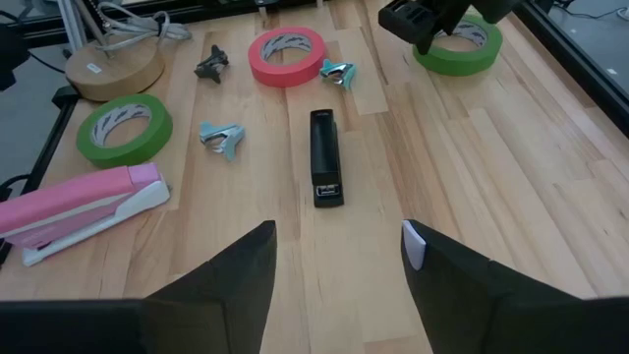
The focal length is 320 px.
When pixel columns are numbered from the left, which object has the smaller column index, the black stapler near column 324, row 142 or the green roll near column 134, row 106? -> the green roll
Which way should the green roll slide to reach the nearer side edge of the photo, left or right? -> left
